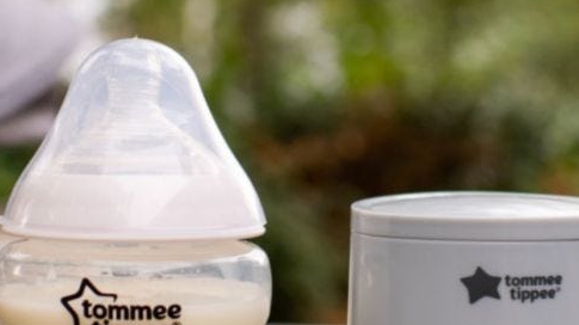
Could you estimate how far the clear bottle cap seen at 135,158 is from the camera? approximately 551 millimetres
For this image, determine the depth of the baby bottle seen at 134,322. approximately 549 millimetres
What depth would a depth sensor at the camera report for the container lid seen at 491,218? approximately 554 millimetres
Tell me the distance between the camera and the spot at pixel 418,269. approximately 558 millimetres
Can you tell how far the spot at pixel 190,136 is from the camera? approximately 563 millimetres
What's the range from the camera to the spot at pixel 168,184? approximately 547 millimetres
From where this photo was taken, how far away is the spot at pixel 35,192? approximately 552 millimetres
